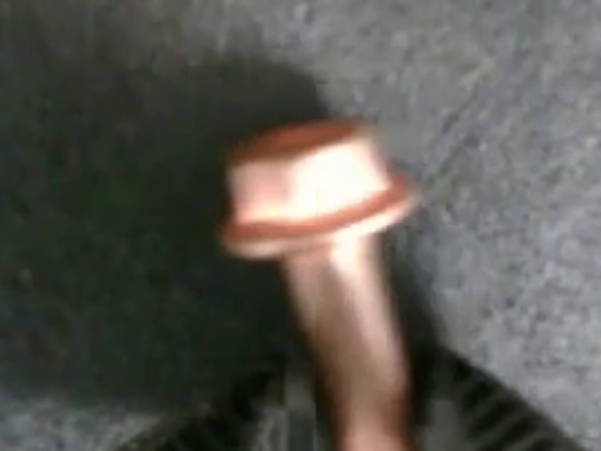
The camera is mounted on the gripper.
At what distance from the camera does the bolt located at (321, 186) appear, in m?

0.104

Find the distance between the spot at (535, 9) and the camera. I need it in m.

0.107

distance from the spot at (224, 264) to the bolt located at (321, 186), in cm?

2.0

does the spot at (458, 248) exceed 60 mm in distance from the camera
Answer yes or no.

Yes.

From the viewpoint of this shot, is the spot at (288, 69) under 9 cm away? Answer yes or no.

No.

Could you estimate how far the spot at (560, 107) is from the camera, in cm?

10.9

